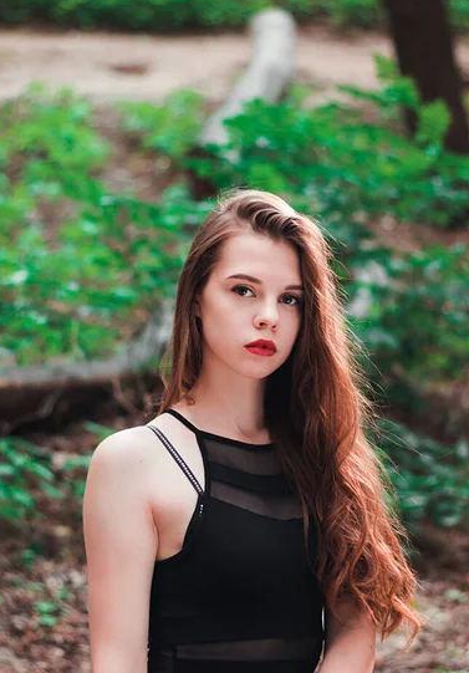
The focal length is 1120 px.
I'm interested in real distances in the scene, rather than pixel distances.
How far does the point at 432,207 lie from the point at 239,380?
3431mm

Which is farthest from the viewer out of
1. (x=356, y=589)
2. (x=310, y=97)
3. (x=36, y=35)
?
(x=36, y=35)

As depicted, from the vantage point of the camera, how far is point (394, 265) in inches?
197

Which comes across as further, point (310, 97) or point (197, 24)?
point (197, 24)

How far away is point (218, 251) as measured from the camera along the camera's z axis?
2010 mm

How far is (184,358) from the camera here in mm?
2055

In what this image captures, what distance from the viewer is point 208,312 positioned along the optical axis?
2005mm

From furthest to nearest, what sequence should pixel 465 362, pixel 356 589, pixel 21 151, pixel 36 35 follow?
pixel 36 35
pixel 21 151
pixel 465 362
pixel 356 589

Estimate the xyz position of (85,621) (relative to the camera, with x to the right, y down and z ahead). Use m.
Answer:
(-0.51, 0.98, 3.87)

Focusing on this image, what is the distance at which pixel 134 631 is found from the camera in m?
1.82

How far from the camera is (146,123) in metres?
9.31

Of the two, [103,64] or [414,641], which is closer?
[414,641]

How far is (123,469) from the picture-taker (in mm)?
1853

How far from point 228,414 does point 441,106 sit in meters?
3.30

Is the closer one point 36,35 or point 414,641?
point 414,641

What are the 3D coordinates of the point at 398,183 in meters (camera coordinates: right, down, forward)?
(0.69, -0.64, 4.74)

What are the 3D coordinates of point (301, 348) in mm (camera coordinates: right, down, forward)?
(124, 23, 2075)

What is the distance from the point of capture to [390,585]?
80.7 inches

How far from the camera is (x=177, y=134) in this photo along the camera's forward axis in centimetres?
889

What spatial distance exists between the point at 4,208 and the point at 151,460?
186 inches

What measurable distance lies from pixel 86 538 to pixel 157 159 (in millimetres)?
7438

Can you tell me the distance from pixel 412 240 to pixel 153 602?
625 cm

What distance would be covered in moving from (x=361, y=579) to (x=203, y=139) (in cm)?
584
